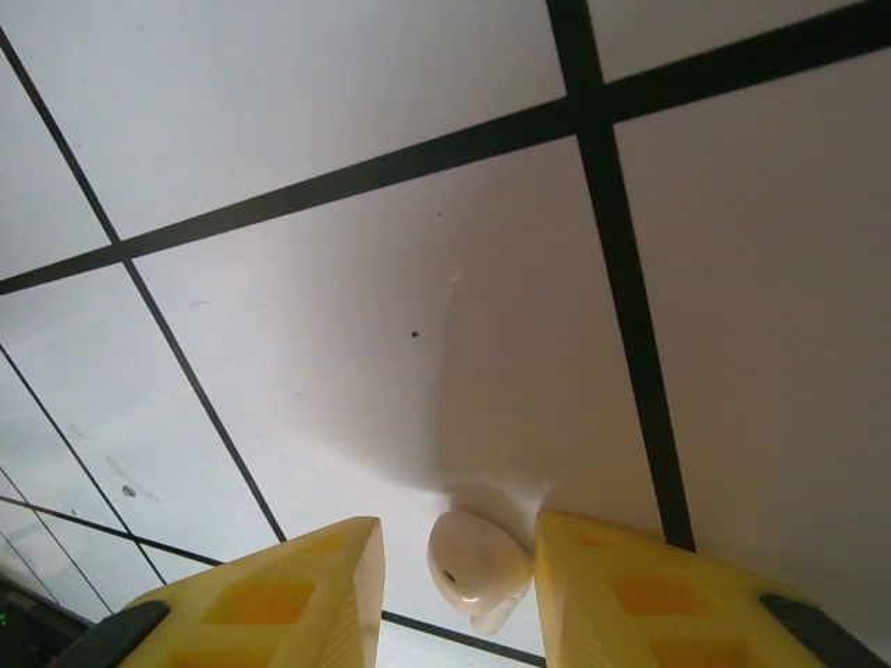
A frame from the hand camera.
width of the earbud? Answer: Around 20 millimetres, I'd say.
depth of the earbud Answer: 94 millimetres or so.
